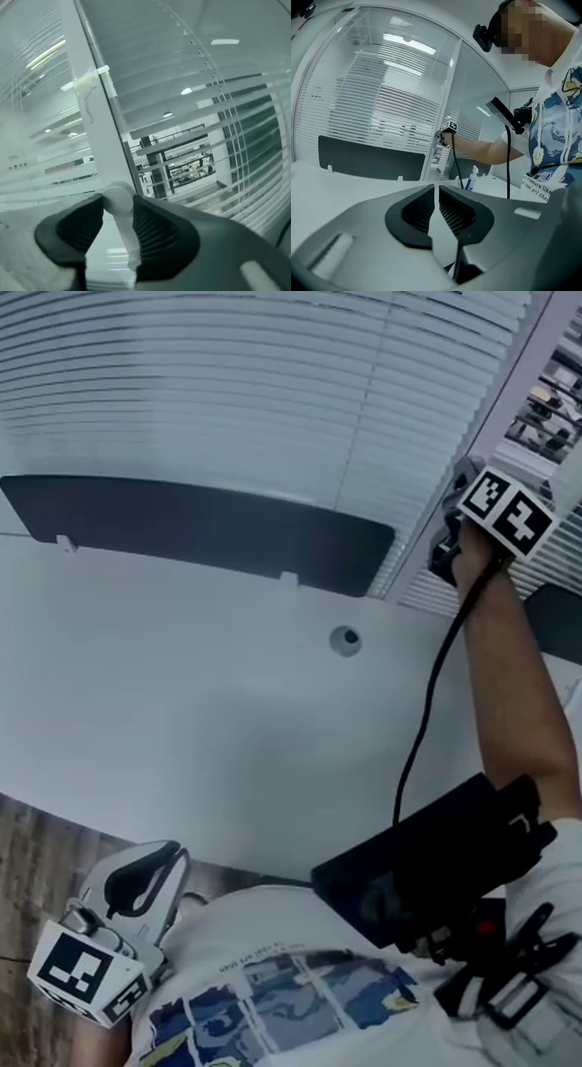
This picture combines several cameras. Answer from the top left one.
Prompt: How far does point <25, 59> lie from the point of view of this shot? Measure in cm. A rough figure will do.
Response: Estimated at 11 cm.

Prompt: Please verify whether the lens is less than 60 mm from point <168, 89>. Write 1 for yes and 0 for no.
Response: 0

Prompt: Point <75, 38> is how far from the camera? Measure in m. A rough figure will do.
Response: Depth: 0.10 m.

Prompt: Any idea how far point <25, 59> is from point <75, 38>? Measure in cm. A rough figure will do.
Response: My estimate is 15 cm.

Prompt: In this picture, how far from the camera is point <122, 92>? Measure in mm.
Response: The camera is 130 mm from point <122, 92>.

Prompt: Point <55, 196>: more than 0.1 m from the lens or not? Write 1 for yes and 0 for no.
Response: 1

